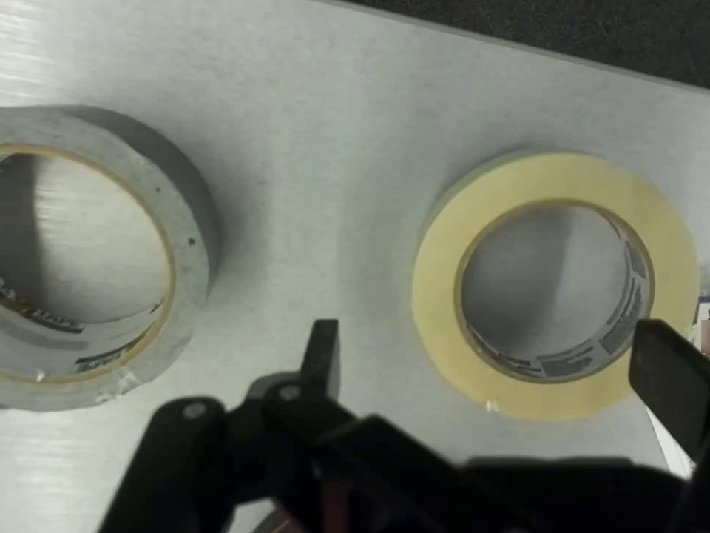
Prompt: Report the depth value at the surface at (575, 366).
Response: It's 0.248m away.

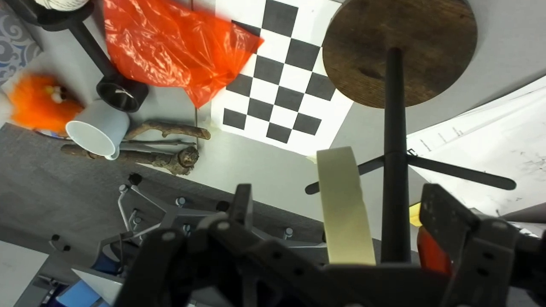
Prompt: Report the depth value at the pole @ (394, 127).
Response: It's 0.283m away.

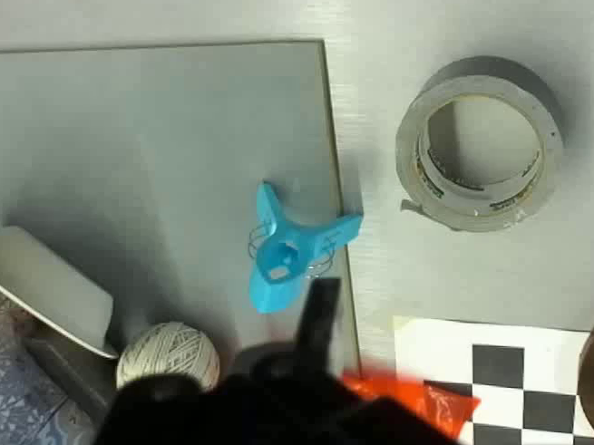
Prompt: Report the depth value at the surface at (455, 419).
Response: It's 0.540m away.

